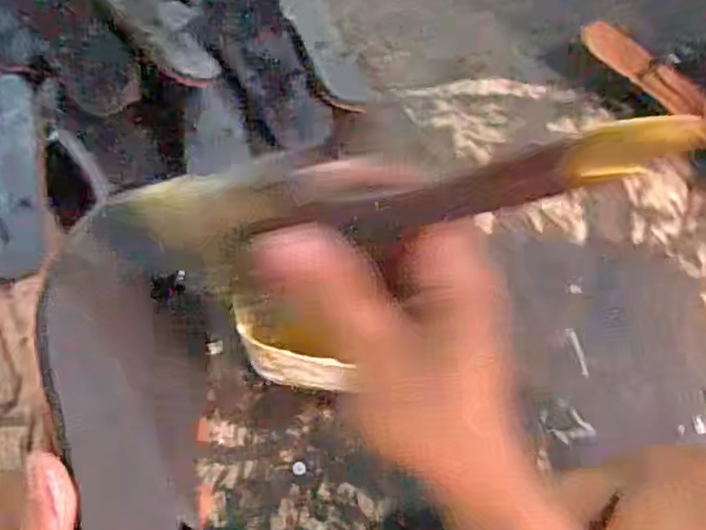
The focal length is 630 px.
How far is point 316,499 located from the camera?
1.946 feet

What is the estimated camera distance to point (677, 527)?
17.52 inches

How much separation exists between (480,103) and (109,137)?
43.3 centimetres

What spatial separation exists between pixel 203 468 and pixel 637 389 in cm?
43.7

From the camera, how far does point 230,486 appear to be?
590 millimetres

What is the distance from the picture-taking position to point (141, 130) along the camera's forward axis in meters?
0.71

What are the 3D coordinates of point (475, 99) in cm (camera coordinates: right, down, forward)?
(14.5, -19.4, 79.9)

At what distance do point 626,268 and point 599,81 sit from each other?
0.851ft

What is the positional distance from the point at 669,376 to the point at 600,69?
1.294 feet

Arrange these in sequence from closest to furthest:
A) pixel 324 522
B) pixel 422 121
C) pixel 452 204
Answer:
pixel 452 204
pixel 324 522
pixel 422 121

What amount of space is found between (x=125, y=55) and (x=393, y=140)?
12.37 inches

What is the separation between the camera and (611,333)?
661mm

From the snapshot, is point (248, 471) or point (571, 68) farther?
point (571, 68)

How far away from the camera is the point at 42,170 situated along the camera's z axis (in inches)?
27.38

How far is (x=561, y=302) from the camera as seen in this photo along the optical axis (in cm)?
68.2

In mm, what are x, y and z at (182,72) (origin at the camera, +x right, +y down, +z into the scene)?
(-191, -210, 723)

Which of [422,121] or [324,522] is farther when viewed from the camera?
[422,121]

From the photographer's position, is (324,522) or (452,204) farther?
(324,522)

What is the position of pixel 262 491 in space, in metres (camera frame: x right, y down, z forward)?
(-0.089, 0.221, 0.593)

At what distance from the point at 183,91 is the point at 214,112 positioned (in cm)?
4.0

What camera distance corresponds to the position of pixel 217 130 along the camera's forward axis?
73.8cm

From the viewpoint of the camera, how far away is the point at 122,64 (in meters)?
0.71

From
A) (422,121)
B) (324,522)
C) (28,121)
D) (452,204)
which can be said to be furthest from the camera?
(422,121)
